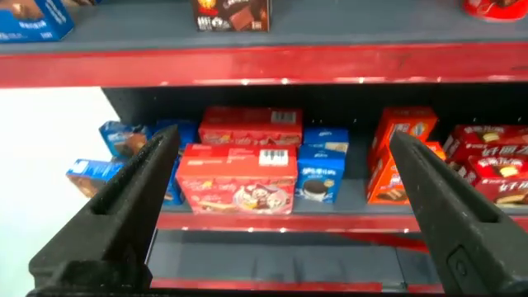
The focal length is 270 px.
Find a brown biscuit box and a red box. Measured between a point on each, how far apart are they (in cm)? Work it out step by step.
Brown biscuit box: at (220, 15), depth ~ 31.5 cm
Red box: at (237, 178), depth ~ 53.0 cm
Difference in the image plane ~ 21.4 cm
Depth difference = 53.0 - 31.5 = 21.5 cm
Total distance = sqrt(difference in the image plane**2 + depth difference**2) = sqrt(21.4**2 + 21.5**2) = 30.3 cm
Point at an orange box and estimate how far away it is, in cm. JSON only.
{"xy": [385, 190], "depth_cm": 59.9}
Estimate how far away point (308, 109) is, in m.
0.768
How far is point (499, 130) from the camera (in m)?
0.604
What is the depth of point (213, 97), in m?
0.759
